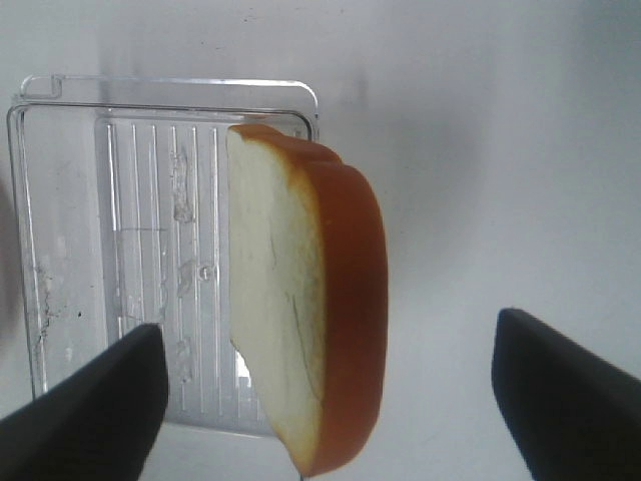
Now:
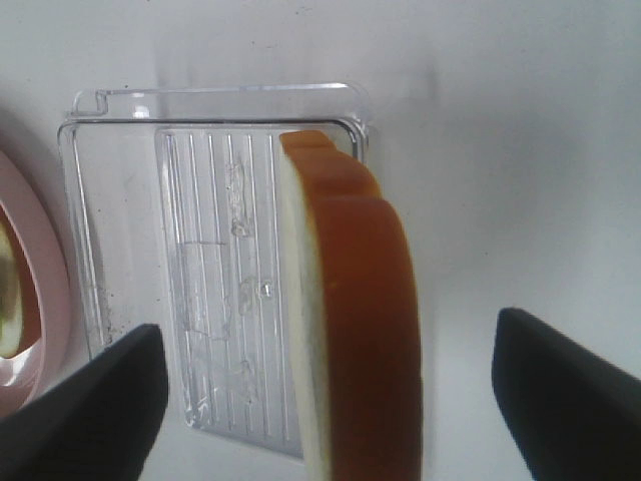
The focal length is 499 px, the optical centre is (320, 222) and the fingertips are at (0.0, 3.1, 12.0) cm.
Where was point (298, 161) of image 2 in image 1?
[269, 140]
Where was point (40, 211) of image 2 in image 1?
out of view
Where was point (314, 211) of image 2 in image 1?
[305, 172]
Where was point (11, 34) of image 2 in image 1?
out of view
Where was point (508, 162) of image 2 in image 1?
[421, 158]
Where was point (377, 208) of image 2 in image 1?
[351, 169]
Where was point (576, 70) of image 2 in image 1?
[475, 85]
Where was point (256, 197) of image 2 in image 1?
[199, 185]
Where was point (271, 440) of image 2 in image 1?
[205, 417]
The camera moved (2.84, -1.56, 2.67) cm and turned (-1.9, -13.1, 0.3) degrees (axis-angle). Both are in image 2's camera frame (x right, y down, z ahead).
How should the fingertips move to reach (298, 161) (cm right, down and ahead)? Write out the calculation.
Match in image 1: (269, 140)
Lens distortion: small
Without the rotation = (269, 140) rotated by (1.9, 13.1, -0.3) degrees = (383, 123)
Disparity in x = 383 - 298 = 85 px
Pixels from centre = 383 - 320 = 63 px
Depth = (focal length * move right - pixels from centre * move ahead) / disparity = (499 * 2.84 - 63 * 2.67) / 85 = (1417.16 - 168.21) / 85 = 1248.95 / 85 = 14.7 cm
Right of the camera = (x - centre x) * depth / focal length = (298 - 320) * 14.7 / 499 = -0.6 cm
Down from the camera = (y - centre y) * depth / focal length = (161 - 222) * 14.7 / 499 = -1.8 cm
From the fingertips = (right, down, depth) - fingertips = (-0.6, -1.8, 14.7) - (0.0, 3.1, 12.0) = (-0.6, -4.9, 2.7) cm
Would closing now pinch that exact spot? no
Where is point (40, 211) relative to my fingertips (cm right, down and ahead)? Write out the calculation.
Match in image 1: out of view, so can't triangulate
Estimated depth: about 28.5 cm
Right of the camera: about -15.8 cm
Down from the camera: about -0.6 cm
From the fingertips = (right, down, depth) - fingertips = (-15.8, -0.6, 28.5) - (0.0, 3.1, 12.0) = (-15.8, -3.7, 16.5) cm
Would closing now pinch that exact spot? no
